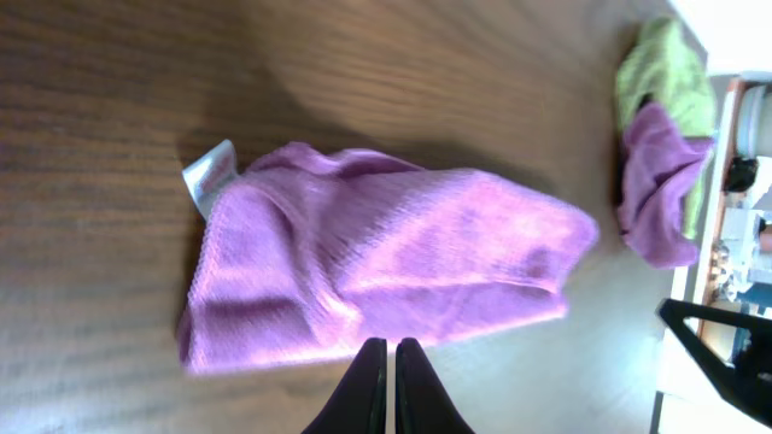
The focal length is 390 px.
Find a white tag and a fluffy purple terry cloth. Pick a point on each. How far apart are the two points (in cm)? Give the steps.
White tag: at (210, 174), depth ~ 14.4 cm
Fluffy purple terry cloth: at (366, 246), depth ~ 15.0 cm
Offset in the image plane ~ 6.3 cm
Depth offset = 15.0 - 14.4 = 0.6 cm
Total distance = sqrt(offset in the image plane**2 + depth offset**2) = sqrt(6.3**2 + 0.6**2) = 6.3 cm
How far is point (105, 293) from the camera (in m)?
0.133
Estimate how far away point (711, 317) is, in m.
0.267
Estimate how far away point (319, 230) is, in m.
0.151
